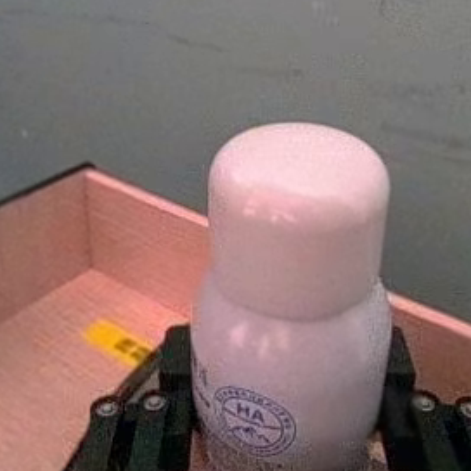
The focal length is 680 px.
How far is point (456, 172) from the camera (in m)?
0.30
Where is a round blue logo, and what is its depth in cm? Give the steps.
Location: (258, 423)
Edge pixels: (215, 406), (293, 440)
Span in the image = √((293 - 215)² + (440 - 406)²) = 85 px
Physical span ≈ 1.6 cm
Depth = focal length · physical span / span in the image = 680 · 1.6 / 85 = 12.8 cm
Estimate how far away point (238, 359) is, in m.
0.13
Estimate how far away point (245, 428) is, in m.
0.13
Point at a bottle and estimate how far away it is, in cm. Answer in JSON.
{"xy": [293, 310], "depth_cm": 12.2}
